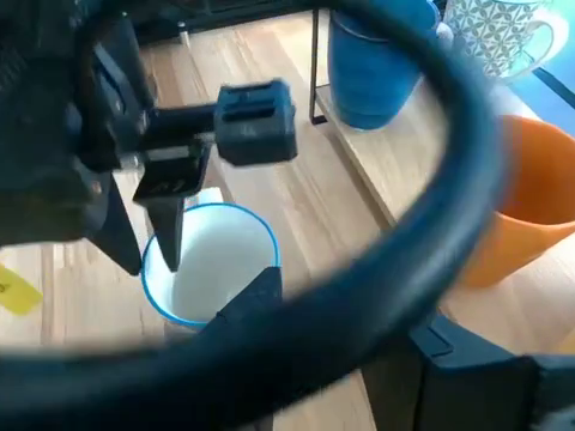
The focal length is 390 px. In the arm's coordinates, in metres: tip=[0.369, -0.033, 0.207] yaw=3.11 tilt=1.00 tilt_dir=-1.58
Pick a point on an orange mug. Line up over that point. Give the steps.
Orange mug: pixel (556, 180)
Where the gripper would land: (305, 417)
Error right in the image ≈ 0.163 m
Error up in the image ≈ 0.118 m
Image right, in the arm's axes = (cos(yaw), sin(yaw)) = (cos(3.11), sin(3.11)) = (-1.000, 0.032)
Image up, in the arm's axes = (-sin(yaw), cos(yaw)) = (-0.032, -1.000)
Move = error right × image right + error up × image up = 0.163 × (-1.000, 0.032) + 0.118 × (-0.032, -1.000) = (-0.167, -0.113) m
New position = tip + move = (0.369, -0.033) + (-0.167, -0.113) = (0.202, -0.146) m
Distance to move = √((-0.167)² + (-0.113)²) = 0.202 m
Lined up before moving (within 0.02 m)? 0.202 ≥ 0.02, so no
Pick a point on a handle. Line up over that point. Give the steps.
Handle: pixel (545, 18)
Where the gripper would land: (305, 417)
Error right in the image ≈ 0.200 m
Error up in the image ≈ 0.263 m
Image right, in the arm's axes = (cos(yaw), sin(yaw)) = (cos(3.11), sin(3.11)) = (-1.000, 0.032)
Image up, in the arm's axes = (-sin(yaw), cos(yaw)) = (-0.032, -1.000)
Move = error right × image right + error up × image up = 0.200 × (-1.000, 0.032) + 0.263 × (-0.032, -1.000) = (-0.208, -0.257) m
New position = tip + move = (0.369, -0.033) + (-0.208, -0.257) = (0.161, -0.290) m
Distance to move = √((-0.208)² + (-0.257)²) = 0.331 m
Lined up before moving (within 0.02 m)? 0.331 ≥ 0.02, so no
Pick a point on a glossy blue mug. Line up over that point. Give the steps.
Glossy blue mug: pixel (373, 72)
Where the gripper would land: (305, 417)
Error right in the image ≈ 0.060 m
Error up in the image ≈ 0.230 m
Image right, in the arm's axes = (cos(yaw), sin(yaw)) = (cos(3.11), sin(3.11)) = (-1.000, 0.032)
Image up, in the arm's axes = (-sin(yaw), cos(yaw)) = (-0.032, -1.000)
Move = error right × image right + error up × image up = 0.060 × (-1.000, 0.032) + 0.230 × (-0.032, -1.000) = (-0.067, -0.228) m
New position = tip + move = (0.369, -0.033) + (-0.067, -0.228) = (0.302, -0.261) m
Distance to move = √((-0.067)² + (-0.228)²) = 0.238 m
Lined up before moving (within 0.02 m)? 0.238 ≥ 0.02, so no
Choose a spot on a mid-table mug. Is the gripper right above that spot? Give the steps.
Mid-table mug: pixel (495, 24)
Where the gripper would land: (305, 417)
Error right in the image ≈ 0.165 m
Error up in the image ≈ 0.271 m
Image right, in the arm's axes = (cos(yaw), sin(yaw)) = (cos(3.11), sin(3.11)) = (-1.000, 0.032)
Image up, in the arm's axes = (-sin(yaw), cos(yaw)) = (-0.032, -1.000)
Move = error right × image right + error up × image up = 0.165 × (-1.000, 0.032) + 0.271 × (-0.032, -1.000) = (-0.174, -0.266) m
New position = tip + move = (0.369, -0.033) + (-0.174, -0.266) = (0.195, -0.299) m
Distance to move = √((-0.174)² + (-0.266)²) = 0.318 m
Lined up (within 0.02 m)? 0.318 ≥ 0.02, so no
